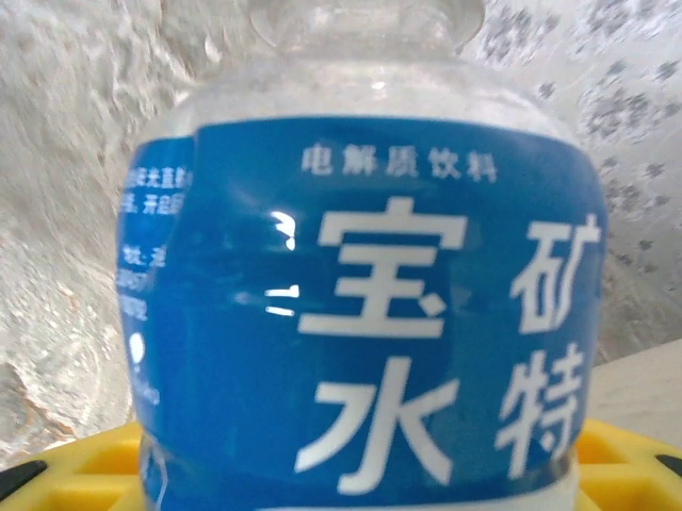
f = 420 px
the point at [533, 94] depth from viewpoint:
379mm
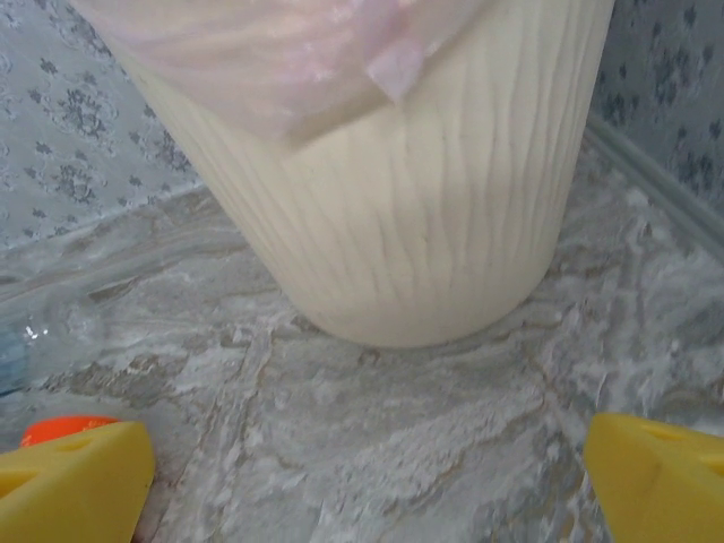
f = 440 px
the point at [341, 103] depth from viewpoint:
138mm
